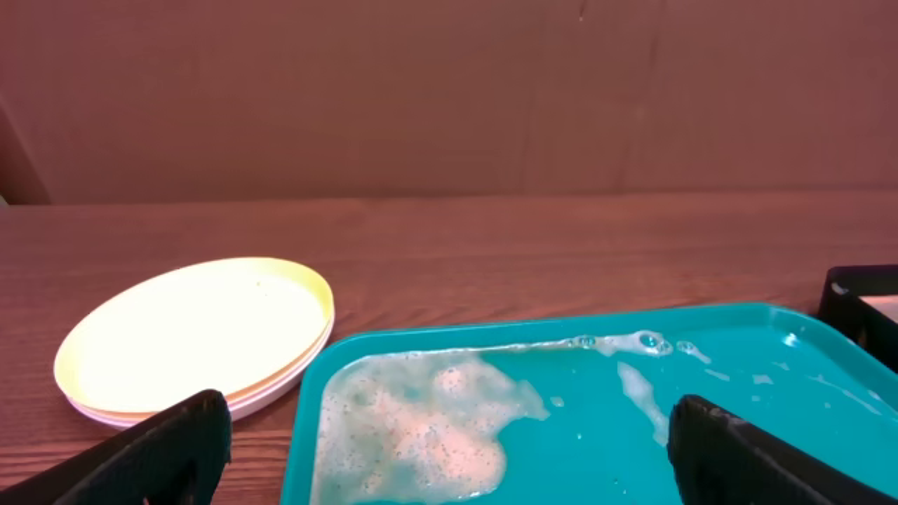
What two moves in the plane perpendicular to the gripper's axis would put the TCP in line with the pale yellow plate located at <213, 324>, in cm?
19.5 cm to the left; 14.4 cm down
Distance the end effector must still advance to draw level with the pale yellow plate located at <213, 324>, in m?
Around 0.237 m
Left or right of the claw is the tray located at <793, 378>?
Right
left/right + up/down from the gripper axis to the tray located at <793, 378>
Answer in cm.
25.5 cm to the right; 15.9 cm down
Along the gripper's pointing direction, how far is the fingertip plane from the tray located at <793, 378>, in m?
Around 0.191 m
